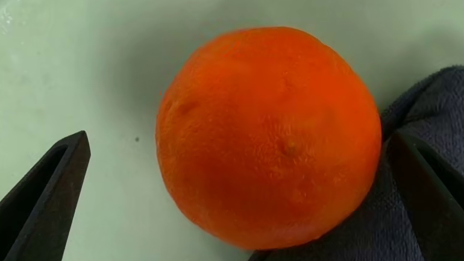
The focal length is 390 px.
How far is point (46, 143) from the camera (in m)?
0.179
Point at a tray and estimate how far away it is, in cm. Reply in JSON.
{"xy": [48, 59], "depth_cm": 17.3}
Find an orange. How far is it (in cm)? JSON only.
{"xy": [268, 134], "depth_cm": 10.1}
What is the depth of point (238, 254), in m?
0.184
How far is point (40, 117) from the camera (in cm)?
17.8
